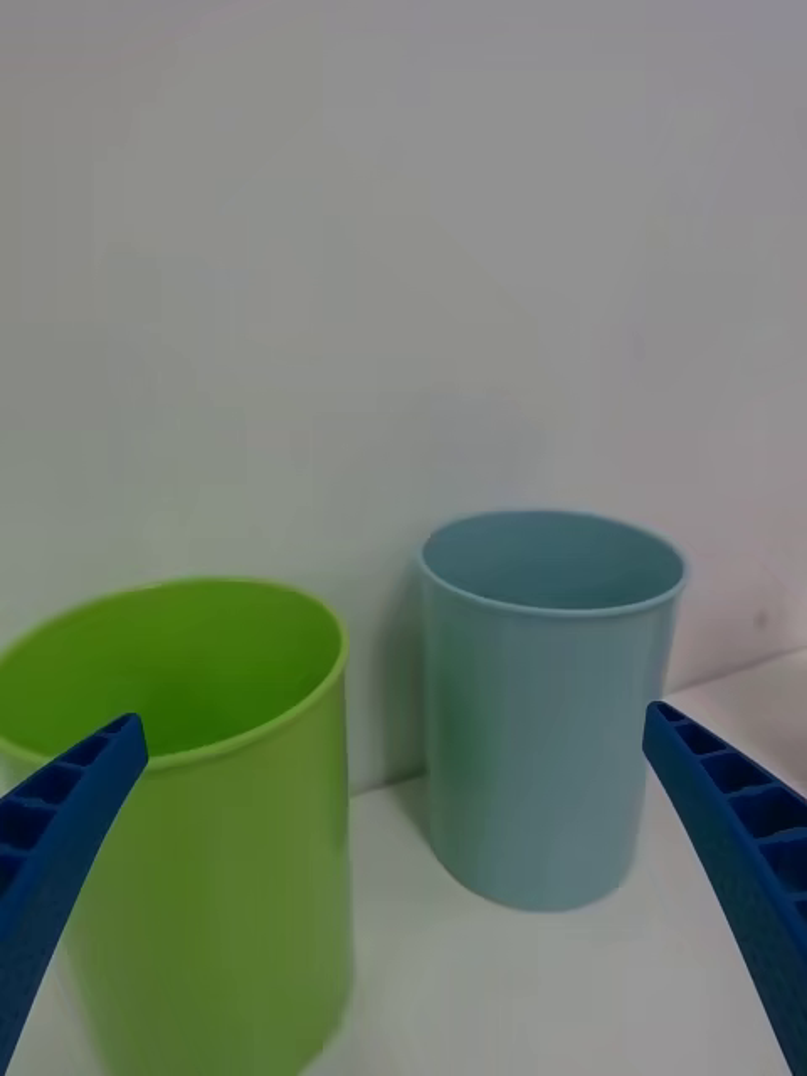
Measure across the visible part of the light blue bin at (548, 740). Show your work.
Physical size ≈ 26.6 cm
Edge pixels: (552, 511), (552, 910)
Size in the image = 910 - 511 = 399 px
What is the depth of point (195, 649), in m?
0.39
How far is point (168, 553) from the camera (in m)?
0.41
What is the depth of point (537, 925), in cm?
42.0
